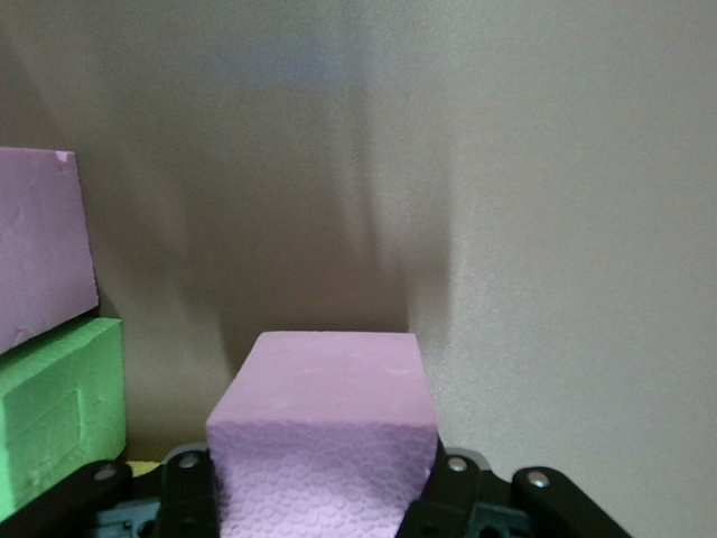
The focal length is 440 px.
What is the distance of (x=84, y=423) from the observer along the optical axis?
0.157m

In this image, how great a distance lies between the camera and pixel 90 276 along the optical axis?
16.7 cm

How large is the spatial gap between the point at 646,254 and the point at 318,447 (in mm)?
143

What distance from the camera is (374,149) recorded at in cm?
15.7

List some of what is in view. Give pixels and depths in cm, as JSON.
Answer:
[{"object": "green cube", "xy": [56, 409], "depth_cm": 14.2}, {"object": "pink cube", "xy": [323, 433], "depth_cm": 11.5}]

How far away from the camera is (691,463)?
191mm

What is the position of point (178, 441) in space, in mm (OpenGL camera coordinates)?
(-80, -73, -188)

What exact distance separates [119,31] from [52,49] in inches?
0.96

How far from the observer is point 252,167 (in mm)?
159

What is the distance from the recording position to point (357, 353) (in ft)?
0.508

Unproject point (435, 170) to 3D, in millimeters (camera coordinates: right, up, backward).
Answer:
(27, 38, -159)

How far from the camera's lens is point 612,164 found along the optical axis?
0.521ft

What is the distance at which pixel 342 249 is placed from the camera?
0.167 m

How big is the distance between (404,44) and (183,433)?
7.03 inches

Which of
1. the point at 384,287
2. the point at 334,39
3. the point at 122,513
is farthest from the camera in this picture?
the point at 384,287

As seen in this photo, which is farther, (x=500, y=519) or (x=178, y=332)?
(x=178, y=332)

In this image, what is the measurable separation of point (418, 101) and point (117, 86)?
10.6 cm

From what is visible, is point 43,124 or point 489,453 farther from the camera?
point 489,453
